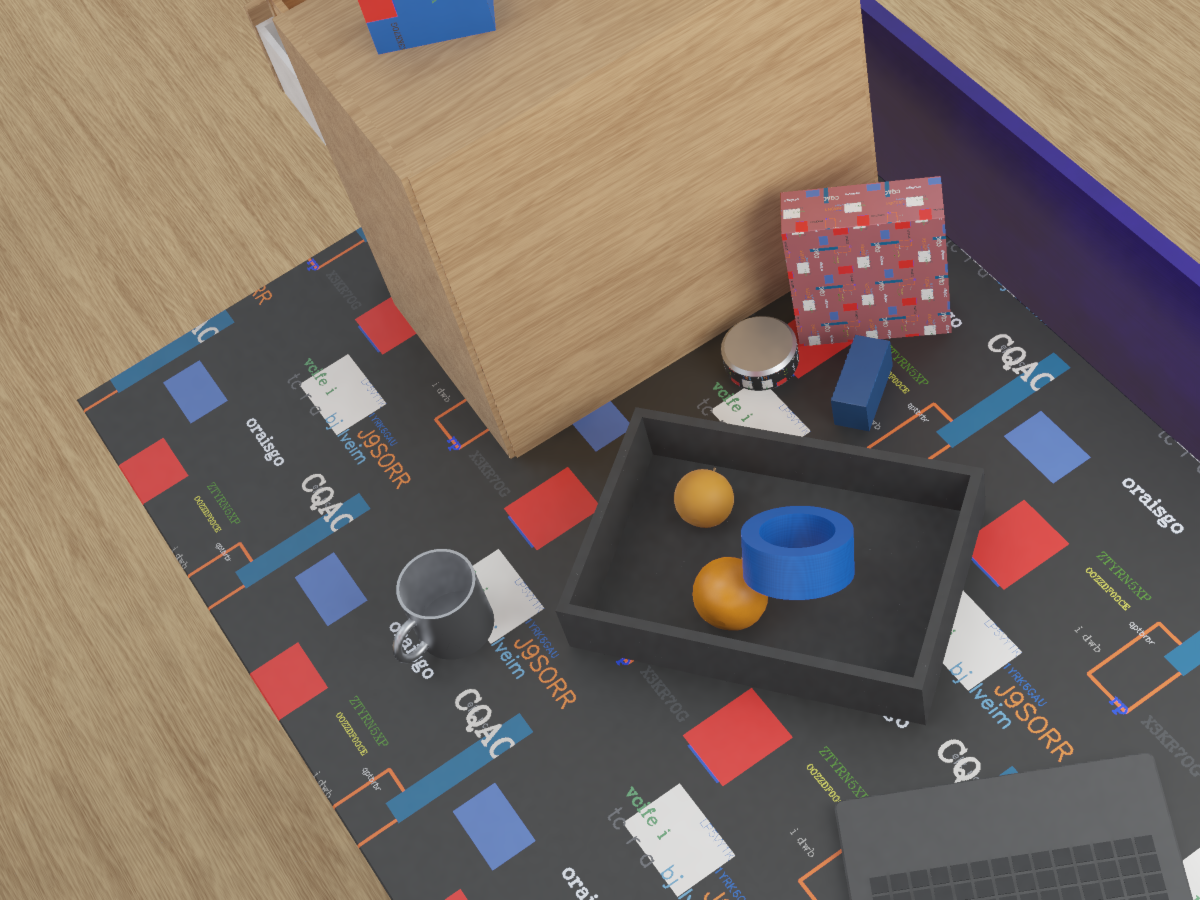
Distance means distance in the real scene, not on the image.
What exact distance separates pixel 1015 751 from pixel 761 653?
26.2 centimetres

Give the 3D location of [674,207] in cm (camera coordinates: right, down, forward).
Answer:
(7.8, -25.5, 206.3)

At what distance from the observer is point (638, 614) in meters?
2.061

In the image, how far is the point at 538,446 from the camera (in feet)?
7.260

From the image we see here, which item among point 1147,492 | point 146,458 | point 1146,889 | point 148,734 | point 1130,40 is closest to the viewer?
point 1146,889

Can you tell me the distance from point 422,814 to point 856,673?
461 mm

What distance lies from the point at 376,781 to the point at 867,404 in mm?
653

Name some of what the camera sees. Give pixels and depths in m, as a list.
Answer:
- mug (438, 596): 2.116 m
- block (862, 382): 2.122 m

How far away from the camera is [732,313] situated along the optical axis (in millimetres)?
2243

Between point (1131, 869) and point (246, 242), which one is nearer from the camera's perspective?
point (1131, 869)

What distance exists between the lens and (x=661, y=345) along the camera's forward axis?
7.257 feet

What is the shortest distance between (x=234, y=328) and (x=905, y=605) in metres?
0.908

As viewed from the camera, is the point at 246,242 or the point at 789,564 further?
the point at 246,242

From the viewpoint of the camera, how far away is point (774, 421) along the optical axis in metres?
2.173

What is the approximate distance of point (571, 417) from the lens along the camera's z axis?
7.259 ft

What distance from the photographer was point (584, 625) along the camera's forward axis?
78.86 inches

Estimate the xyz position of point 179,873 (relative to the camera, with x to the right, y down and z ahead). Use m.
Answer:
(-0.574, 0.578, 2.677)

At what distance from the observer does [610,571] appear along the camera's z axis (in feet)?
6.882
